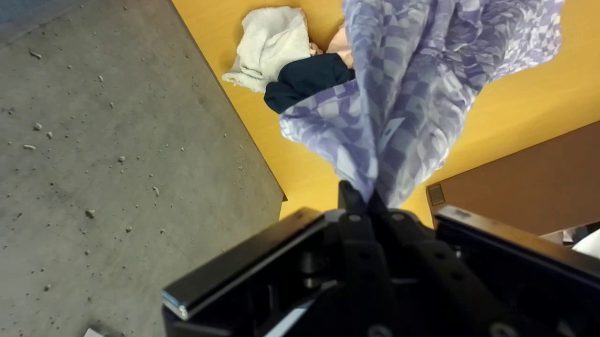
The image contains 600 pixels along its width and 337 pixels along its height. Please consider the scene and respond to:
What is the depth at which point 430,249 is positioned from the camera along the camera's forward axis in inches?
3.99

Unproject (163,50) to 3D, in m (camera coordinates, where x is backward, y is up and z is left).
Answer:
(-0.716, 0.248, 0.283)

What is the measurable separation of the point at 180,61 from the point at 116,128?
266mm

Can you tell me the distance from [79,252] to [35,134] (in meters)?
0.165

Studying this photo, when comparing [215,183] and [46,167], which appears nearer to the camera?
[46,167]

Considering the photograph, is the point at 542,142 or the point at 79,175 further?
the point at 542,142

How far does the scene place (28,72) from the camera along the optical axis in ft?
1.480

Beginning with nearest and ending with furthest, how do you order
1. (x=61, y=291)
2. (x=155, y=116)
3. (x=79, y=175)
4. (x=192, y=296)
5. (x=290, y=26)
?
(x=192, y=296)
(x=61, y=291)
(x=79, y=175)
(x=155, y=116)
(x=290, y=26)

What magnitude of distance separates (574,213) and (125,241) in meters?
0.870

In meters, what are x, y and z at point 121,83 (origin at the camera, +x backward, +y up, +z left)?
(-0.594, 0.148, 0.308)

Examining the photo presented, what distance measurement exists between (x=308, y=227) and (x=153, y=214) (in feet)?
1.812

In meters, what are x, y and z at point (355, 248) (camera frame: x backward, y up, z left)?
(-0.102, -0.024, -0.017)

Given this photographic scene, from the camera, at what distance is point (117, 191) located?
54.5 cm

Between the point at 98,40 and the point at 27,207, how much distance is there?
0.972 ft

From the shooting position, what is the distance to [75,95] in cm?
50.9

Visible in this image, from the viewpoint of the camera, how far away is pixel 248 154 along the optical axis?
973 mm

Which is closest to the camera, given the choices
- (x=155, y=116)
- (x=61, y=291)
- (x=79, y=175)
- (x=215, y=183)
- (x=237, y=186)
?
(x=61, y=291)

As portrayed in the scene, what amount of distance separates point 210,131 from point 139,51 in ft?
0.759

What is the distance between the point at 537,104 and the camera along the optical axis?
82.7cm

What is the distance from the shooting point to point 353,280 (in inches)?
3.41

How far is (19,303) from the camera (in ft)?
1.288

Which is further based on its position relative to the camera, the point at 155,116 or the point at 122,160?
the point at 155,116

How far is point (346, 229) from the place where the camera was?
0.388 ft
